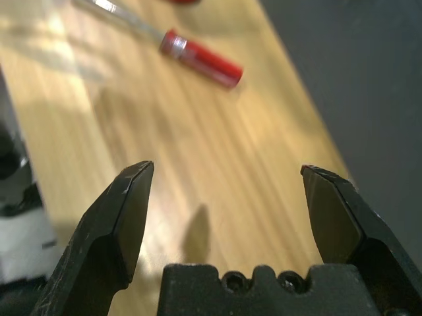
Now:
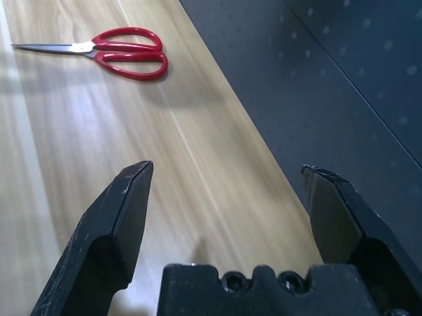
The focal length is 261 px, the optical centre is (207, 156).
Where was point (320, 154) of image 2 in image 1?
[362, 89]
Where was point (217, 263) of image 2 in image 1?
[259, 191]
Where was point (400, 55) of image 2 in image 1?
out of view
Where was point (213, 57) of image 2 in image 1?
out of view
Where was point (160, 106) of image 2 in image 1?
[195, 34]
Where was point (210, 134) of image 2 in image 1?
[247, 66]
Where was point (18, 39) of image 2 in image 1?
out of view
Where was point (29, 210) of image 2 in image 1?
[81, 137]
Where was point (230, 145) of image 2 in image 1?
[266, 78]
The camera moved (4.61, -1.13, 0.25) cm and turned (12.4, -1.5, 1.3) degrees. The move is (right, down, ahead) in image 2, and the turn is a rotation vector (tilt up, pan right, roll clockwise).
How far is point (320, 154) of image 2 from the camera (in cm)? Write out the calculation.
In image 1: (362, 89)
Lens distortion: small
Without the rotation = (362, 89) rotated by (-12.4, 1.5, -1.3) degrees = (365, 143)
Parallax in x = 365 − 320 = 45 px
Pixels from centre = 365 − 207 = 158 px
Depth = (focal length × move right − pixels from centre × move ahead) / parallax = (261 × 4.61 − 158 × 0.25) / 45 = (1203.21 − 39.5) / 45 = 1163.71 / 45 = 25.9 cm
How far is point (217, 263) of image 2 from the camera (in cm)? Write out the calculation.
In image 1: (259, 191)
Lens distortion: small
Without the rotation = (259, 191) rotated by (-12.4, 1.5, -1.3) degrees = (271, 250)
Parallax in x = 271 − 217 = 54 px
Pixels from centre = 271 − 207 = 64 px
Depth = (focal length × move right − pixels from centre × move ahead) / parallax = (261 × 4.61 − 64 × 0.25) / 54 = (1203.21 − 16) / 54 = 1187.21 / 54 = 22.0 cm
